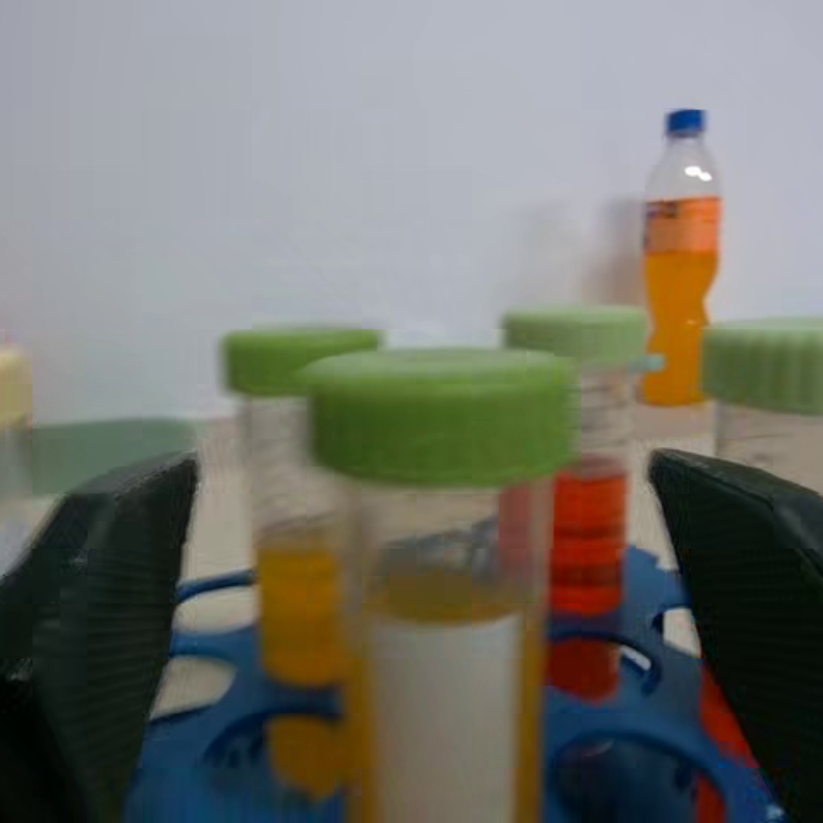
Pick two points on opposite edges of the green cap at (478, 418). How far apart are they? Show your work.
True size ~ 2.8 cm
Edge pixels: (311, 418), (571, 418)
Size in pixels = 571 - 311 = 260 px
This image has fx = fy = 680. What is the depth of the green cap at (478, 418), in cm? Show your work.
Depth = focal length * true size / size in pixels = 680 * 2.8 / 260 = 7.3 cm
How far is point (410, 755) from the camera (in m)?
0.082
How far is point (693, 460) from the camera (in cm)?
9.8
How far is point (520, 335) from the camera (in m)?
0.157
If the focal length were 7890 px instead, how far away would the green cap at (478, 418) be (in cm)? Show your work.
Depth = focal length * true size / size in pixels = 7890 * 2.8 / 260 = 85.0 cm
